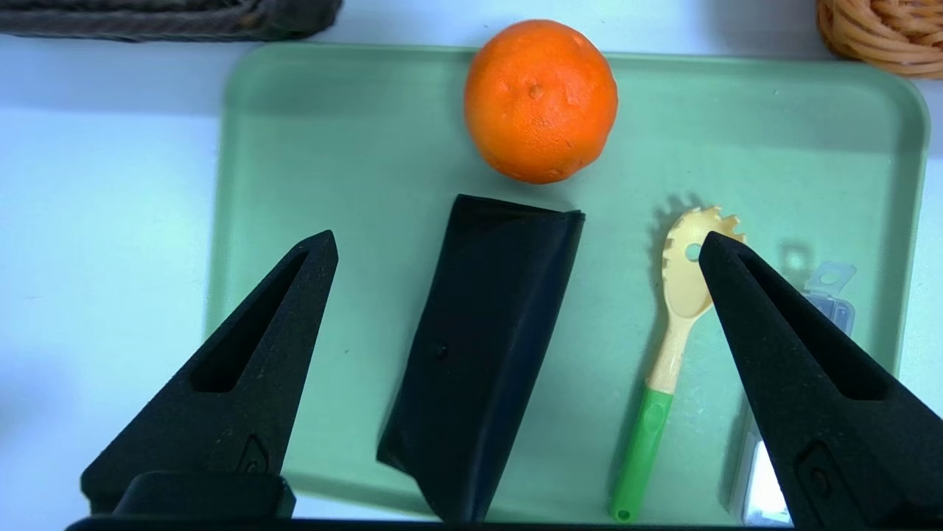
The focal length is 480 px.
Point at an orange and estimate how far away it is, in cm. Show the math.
Location: (541, 96)
Endpoints: (467, 77), (612, 125)
Size in pixels = √((612 − 467)² + (125 − 77)²) = 153 px
Real size ≈ 6.8 cm
Depth = focal length × real size / size in pixels = 480 × 6.8 / 153 = 21.3 cm
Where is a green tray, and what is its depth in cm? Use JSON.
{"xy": [784, 141], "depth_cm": 25.2}
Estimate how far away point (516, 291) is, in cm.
23.8
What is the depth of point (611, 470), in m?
0.266
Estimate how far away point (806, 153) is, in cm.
25.0
